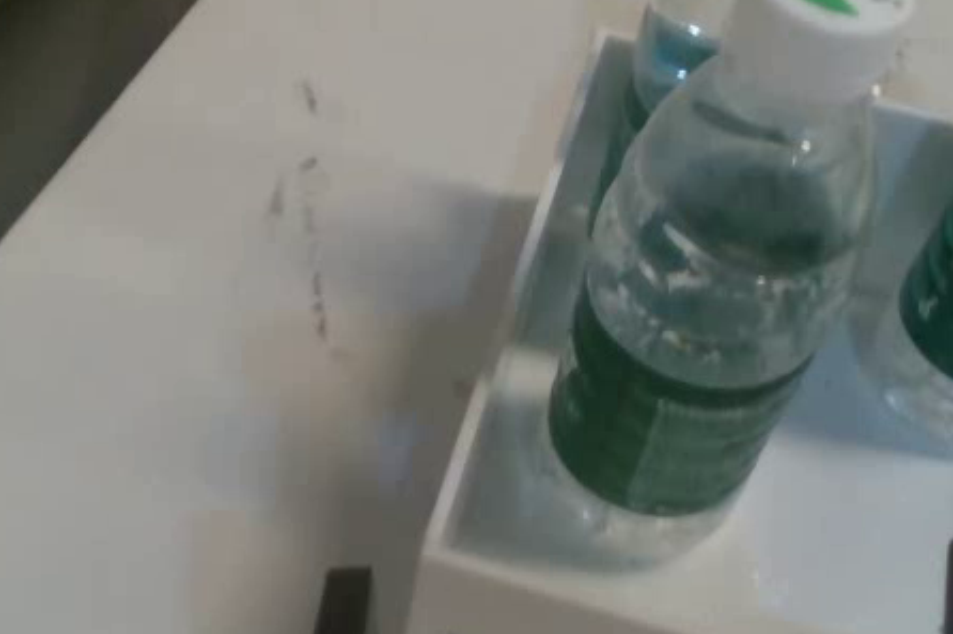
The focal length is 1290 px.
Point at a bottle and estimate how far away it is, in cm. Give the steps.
Position in the image: (727, 235)
Edge pixels: (604, 212), (848, 282)
Apparent span = √((848 − 604)² + (282 − 212)²) = 254 px
Actual span ≈ 5.6 cm
Distance = focal length × actual span ÷ apparent span = 1290 × 5.6 ÷ 254 = 28.4 cm
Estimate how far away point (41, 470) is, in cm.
38.1
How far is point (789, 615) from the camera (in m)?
0.374
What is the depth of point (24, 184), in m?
0.855
